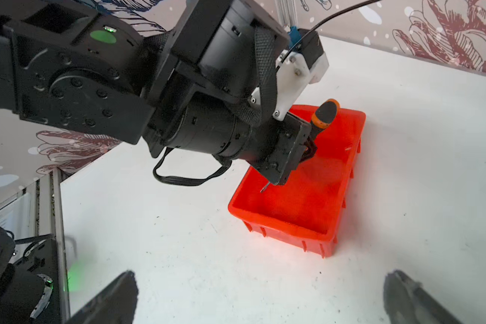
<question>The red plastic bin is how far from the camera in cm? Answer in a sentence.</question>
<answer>The distance from the camera to the red plastic bin comes out to 34.7 cm.</answer>
